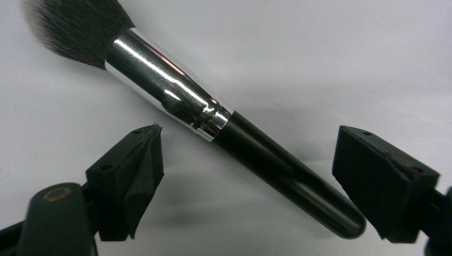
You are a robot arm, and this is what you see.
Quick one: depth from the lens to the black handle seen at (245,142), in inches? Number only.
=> 3.6
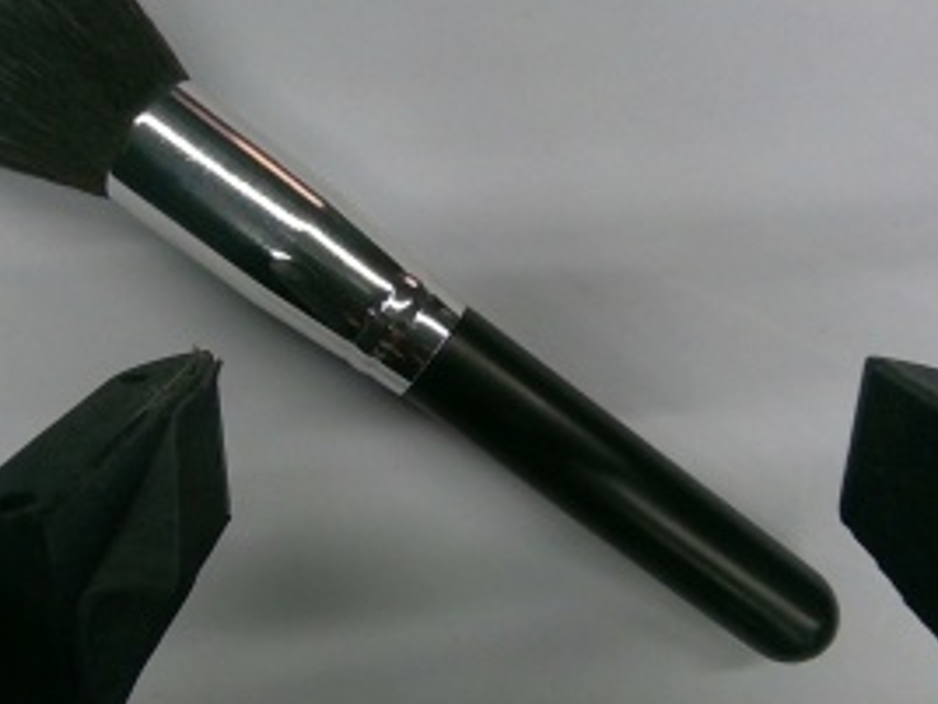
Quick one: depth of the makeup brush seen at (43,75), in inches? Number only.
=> 3.8
